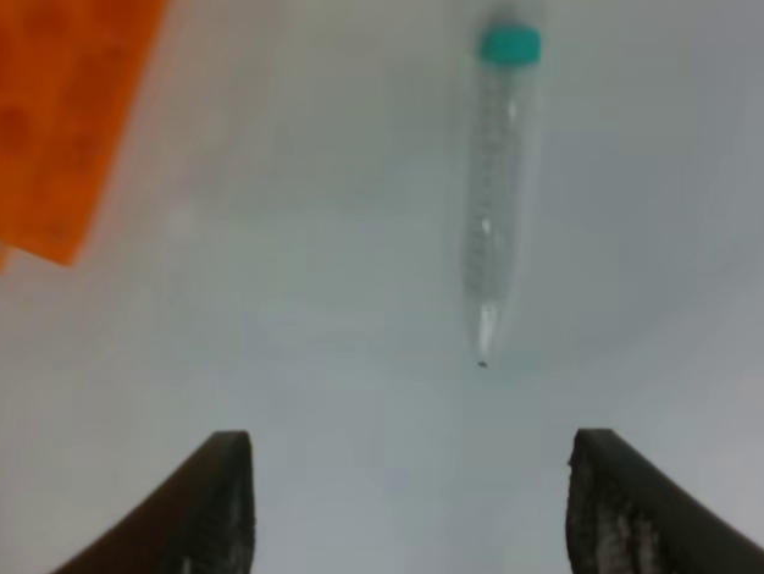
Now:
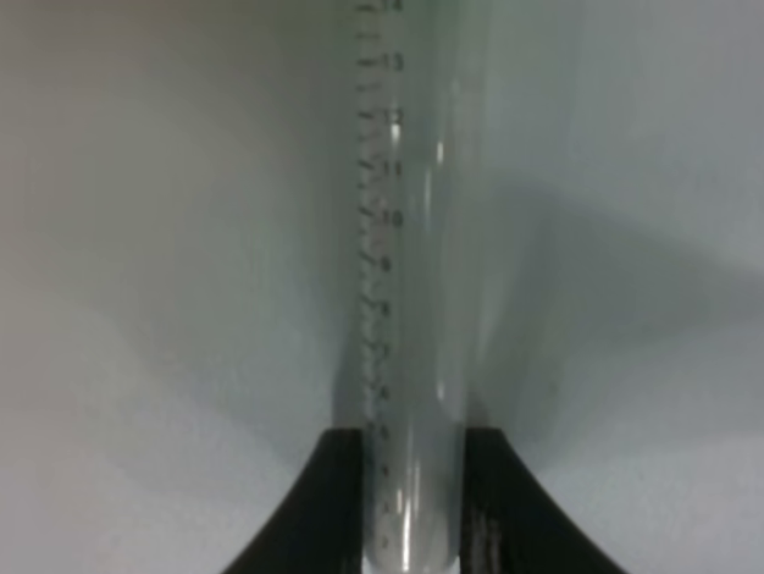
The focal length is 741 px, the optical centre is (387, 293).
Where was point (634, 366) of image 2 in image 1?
[561, 229]
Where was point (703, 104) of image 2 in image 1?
[590, 126]
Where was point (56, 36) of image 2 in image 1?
[347, 81]
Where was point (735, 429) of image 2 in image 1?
[601, 259]
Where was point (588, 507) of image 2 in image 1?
[540, 292]
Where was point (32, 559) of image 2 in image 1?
[286, 310]
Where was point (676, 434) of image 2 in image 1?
[577, 260]
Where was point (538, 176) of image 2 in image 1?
[528, 148]
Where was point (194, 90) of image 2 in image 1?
[397, 106]
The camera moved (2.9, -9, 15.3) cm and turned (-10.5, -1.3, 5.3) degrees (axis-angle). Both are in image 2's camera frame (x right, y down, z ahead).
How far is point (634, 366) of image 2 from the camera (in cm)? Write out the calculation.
In image 1: (561, 229)
Lens distortion: small
With the camera's turn undone = (561, 229) rotated by (10.5, 1.3, -5.3) degrees = (572, 70)
Parallax in y = 70 − 366 = -296 px
Pixels from centre = 70 − 293 = -223 px
Depth = (focal length × move down − pixels from centre × move ahead) ÷ parallax = (741 × (-9) − (-223) × 15.3) ÷ (-296) = (-6669 − (-3411.9)) ÷ (-296) = -3257.1 ÷ (-296) = 11.0 cm
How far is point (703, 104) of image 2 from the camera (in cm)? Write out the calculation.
In image 1: (590, 126)
Lens distortion: small
With the camera's turn undone = (590, 126) rotated by (10.5, 1.3, -5.3) degrees = (598, -47)
Parallax in y = -47 − 104 = -151 px
Pixels from centre = -47 − 293 = -340 px
Depth = (focal length × move down − pixels from centre × move ahead) ÷ parallax = (741 × (-9) − (-340) × 15.3) ÷ (-151) = (-6669 − (-5202)) ÷ (-151) = -1467 ÷ (-151) = 9.7 cm
